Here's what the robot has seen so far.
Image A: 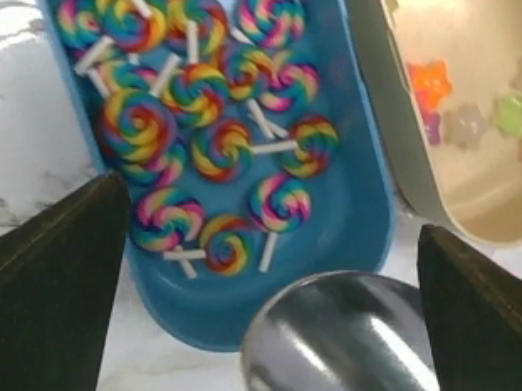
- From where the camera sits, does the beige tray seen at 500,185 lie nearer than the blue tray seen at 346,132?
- No.
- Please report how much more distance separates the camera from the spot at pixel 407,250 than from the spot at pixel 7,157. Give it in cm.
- 6.0 cm.
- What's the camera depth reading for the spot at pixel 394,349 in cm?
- 16.2 cm.
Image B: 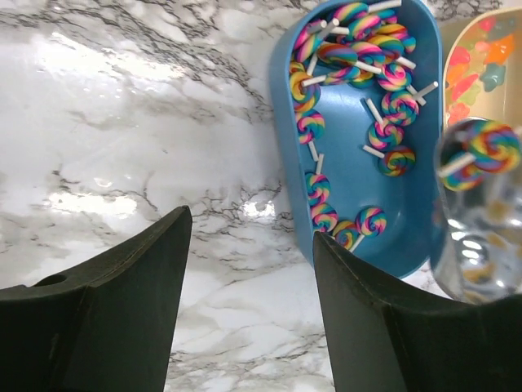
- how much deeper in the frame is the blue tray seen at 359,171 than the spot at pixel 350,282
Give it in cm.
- 15.6 cm.
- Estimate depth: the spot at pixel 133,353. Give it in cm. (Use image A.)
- 28.1 cm.
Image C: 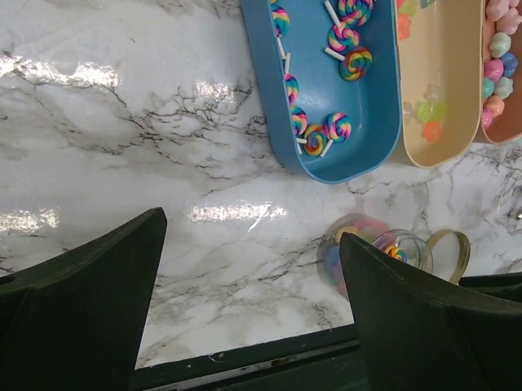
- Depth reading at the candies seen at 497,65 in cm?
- 33.3 cm.
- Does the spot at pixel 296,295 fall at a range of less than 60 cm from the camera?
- Yes.
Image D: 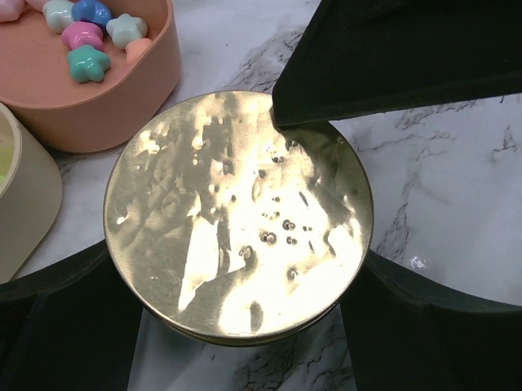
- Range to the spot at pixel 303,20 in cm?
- 23.1 cm.
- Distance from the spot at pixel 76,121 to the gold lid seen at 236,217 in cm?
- 9.9 cm.
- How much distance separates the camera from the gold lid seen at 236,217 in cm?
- 9.4 cm.
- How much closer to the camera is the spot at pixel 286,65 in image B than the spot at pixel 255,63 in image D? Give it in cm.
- 4.0 cm.
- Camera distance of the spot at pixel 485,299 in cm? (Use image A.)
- 9.9 cm.
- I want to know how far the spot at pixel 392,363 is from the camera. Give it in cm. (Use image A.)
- 16.1 cm.
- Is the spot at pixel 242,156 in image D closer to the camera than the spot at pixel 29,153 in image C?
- Yes.
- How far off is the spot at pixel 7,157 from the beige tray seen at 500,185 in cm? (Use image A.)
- 22.1 cm.
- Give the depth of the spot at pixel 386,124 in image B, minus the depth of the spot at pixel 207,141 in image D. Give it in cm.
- 13.0 cm.
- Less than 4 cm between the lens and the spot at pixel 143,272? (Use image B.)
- No.
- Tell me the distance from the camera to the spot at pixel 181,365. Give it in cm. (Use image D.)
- 13.5 cm.
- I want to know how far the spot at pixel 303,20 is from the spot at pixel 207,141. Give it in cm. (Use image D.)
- 17.6 cm.
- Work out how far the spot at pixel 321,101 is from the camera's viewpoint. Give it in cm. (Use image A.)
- 27.5 cm.
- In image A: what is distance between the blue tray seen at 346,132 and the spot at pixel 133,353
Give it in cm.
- 12.8 cm.
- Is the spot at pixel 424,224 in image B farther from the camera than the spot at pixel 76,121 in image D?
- Yes.
